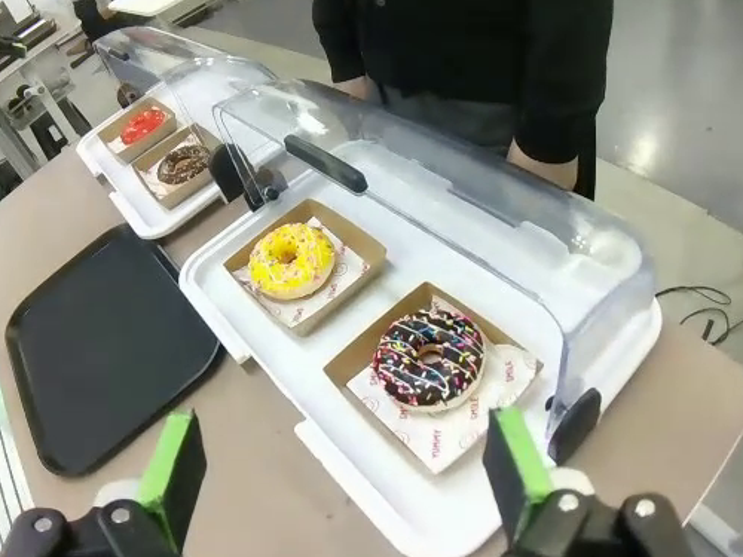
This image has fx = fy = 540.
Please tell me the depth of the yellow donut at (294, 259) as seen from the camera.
About 22.9 inches
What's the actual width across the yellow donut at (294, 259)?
About 3.5 inches
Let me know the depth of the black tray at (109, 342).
About 25.9 inches
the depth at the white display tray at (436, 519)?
About 14.4 inches
